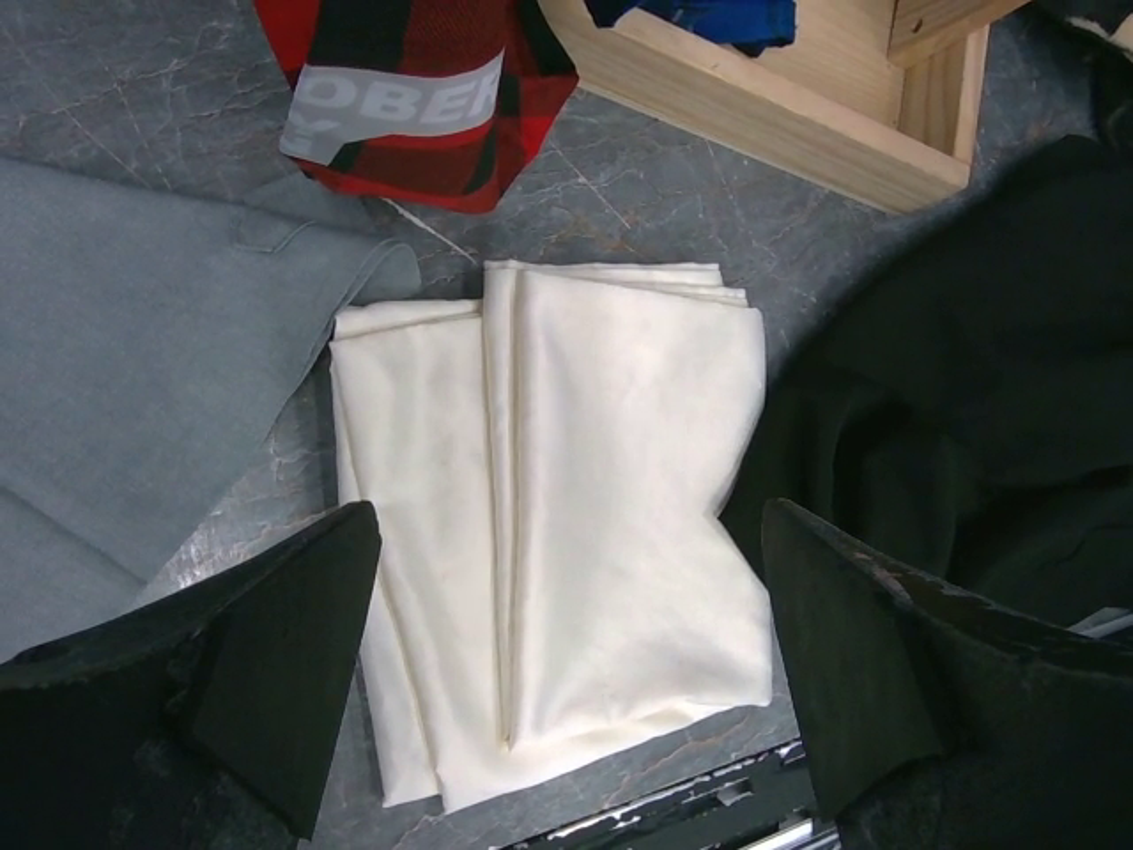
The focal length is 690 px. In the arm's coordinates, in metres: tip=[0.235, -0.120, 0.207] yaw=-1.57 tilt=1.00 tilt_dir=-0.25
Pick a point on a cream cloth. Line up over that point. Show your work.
Cream cloth: at (544, 447)
Where the gripper would land: (428, 493)
Offset right in the picture ~ 0.054 m
Offset up in the picture ~ 0.021 m
Picture right, in the arm's axes = (cos(yaw), sin(yaw)) = (cos(-1.57), sin(-1.57)) = (0.001, -1.000)
Picture up, in the arm's axes = (-sin(yaw), cos(yaw)) = (1.000, 0.001)
Move = offset right * picture right + offset up * picture up = 0.054 * (0.001, -1.000) + 0.021 * (1.000, 0.001) = (0.021, -0.054) m
New position = tip + move = (0.235, -0.120) + (0.021, -0.054) = (0.256, -0.174) m
Distance to move = sqrt(0.021**2 + (-0.054)**2) = 0.058 m
Lined up already (within 0.02 m)? 0.058 >= 0.02, so no
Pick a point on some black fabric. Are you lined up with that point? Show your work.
Black fabric: at (953, 424)
Where the gripper would land: (428, 493)
Offset right in the picture ~ 0.283 m
Offset up in the picture ~ 0.034 m
Picture right, in the arm's axes = (cos(yaw), sin(yaw)) = (cos(-1.57), sin(-1.57)) = (0.001, -1.000)
Picture up, in the arm's axes = (-sin(yaw), cos(yaw)) = (1.000, 0.001)
Move = offset right * picture right + offset up * picture up = 0.283 * (0.001, -1.000) + 0.034 * (1.000, 0.001) = (0.034, -0.283) m
New position = tip + move = (0.235, -0.120) + (0.034, -0.283) = (0.269, -0.403) m
Distance to move = sqrt(0.034**2 + (-0.283)**2) = 0.285 m
Lined up (within 0.02 m)? 0.285 >= 0.02, so no
